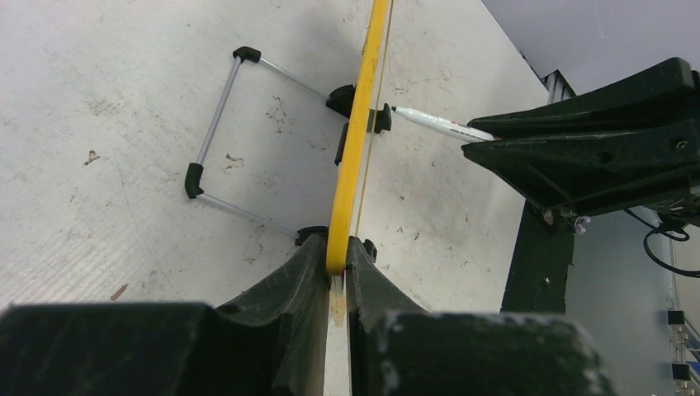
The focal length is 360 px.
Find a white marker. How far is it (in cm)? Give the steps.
Location: (470, 135)
Opposite edges: (391, 108), (487, 140)
Span in the image = √((487 - 391)² + (140 - 108)²) = 101 px
True span ≈ 7.1 cm
Distance = focal length · true span / span in the image = 360 · 7.1 / 101 = 25.3 cm
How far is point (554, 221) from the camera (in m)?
0.57
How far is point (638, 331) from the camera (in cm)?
65.4
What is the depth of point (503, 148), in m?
0.23
